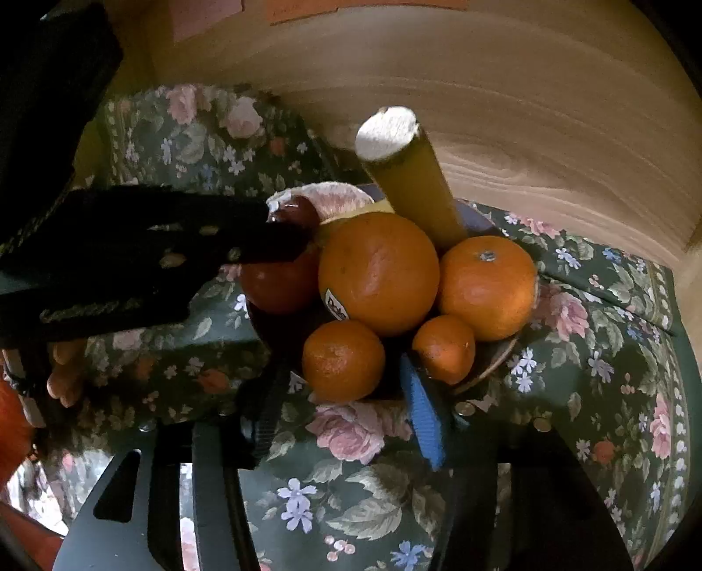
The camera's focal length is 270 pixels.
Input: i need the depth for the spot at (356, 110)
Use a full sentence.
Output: The estimated depth of the spot at (356, 110) from the camera is 23.6 cm.
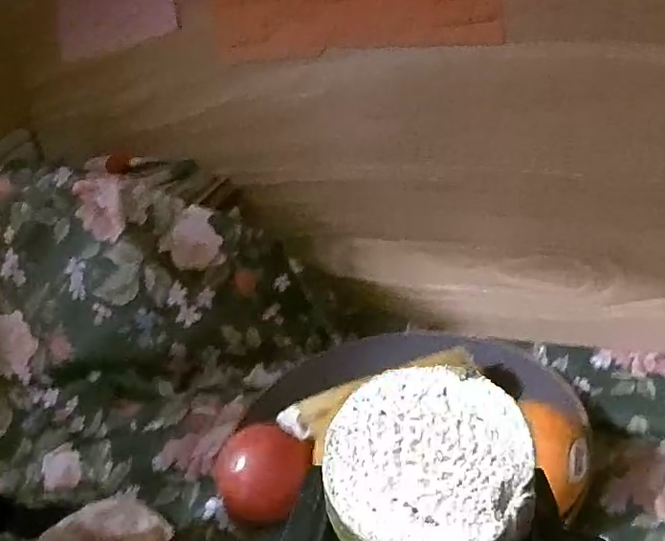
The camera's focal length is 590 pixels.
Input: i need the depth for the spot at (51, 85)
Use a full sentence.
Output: The estimated depth of the spot at (51, 85) from the camera is 50.4 cm.
